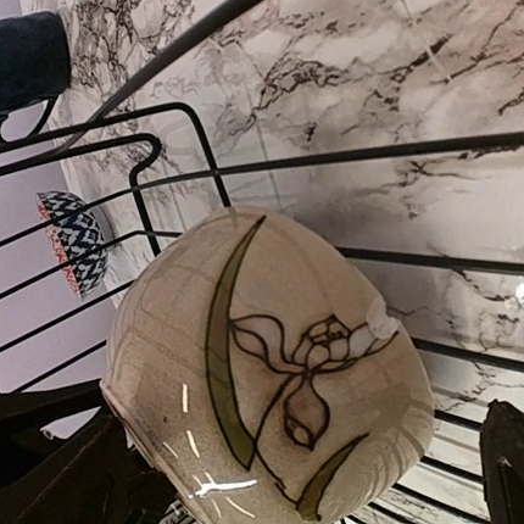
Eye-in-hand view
If the gripper were to line up with the dark blue mug at (21, 60), would it shift left or right? Left, that's it.
So if I just push forward from here, do I pass within 50 millimetres of the beige bowl at (265, 380)? Yes.
Tell me how much farther the gripper must advance to line up with the dark blue mug at (21, 60). 249 millimetres from the fingertips.
wrist camera vertical offset from the tool axis to the dark blue mug at (21, 60) 92 millimetres up in the tool frame.
